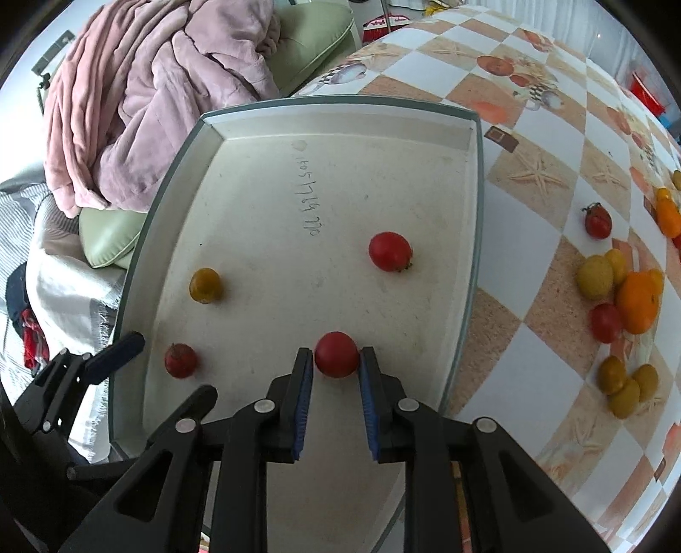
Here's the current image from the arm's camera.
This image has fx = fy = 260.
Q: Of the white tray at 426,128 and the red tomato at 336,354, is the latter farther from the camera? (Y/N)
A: N
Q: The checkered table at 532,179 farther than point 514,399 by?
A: 21 mm
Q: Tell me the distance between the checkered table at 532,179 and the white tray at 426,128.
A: 81 mm
